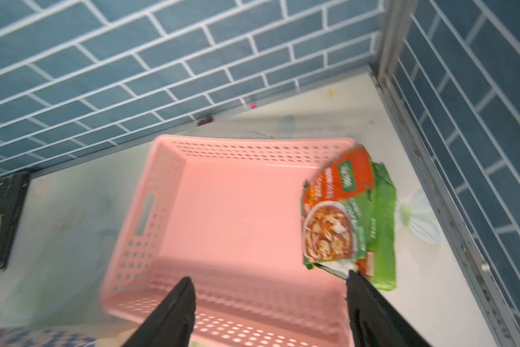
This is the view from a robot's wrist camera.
Lateral offset, tool tip to the pink basket near (227, 214)?
Probably 7.1 cm to the left.
How far does the arm still need to advance before the fingertips are even with the pink basket near (227, 214)?
Something like 24.9 cm.
